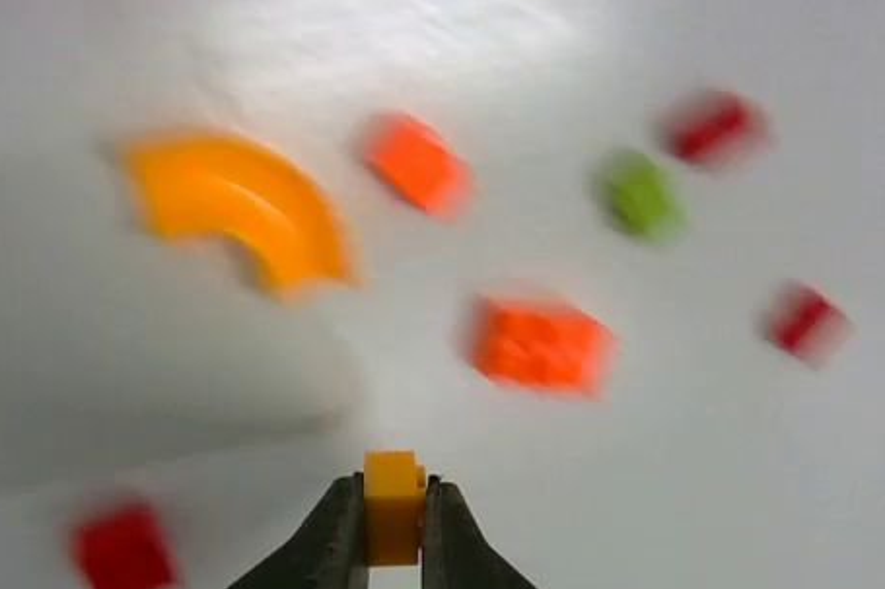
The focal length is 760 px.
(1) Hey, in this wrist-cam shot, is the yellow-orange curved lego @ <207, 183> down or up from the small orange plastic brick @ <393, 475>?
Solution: up
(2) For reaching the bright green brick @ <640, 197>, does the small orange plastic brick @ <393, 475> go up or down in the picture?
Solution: up
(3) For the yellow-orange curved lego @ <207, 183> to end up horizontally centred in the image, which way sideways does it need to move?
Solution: right
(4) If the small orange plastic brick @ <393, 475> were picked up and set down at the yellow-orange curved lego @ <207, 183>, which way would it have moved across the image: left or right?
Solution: left
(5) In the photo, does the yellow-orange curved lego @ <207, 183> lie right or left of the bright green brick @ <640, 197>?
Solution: left
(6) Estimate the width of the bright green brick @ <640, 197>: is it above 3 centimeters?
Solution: nope
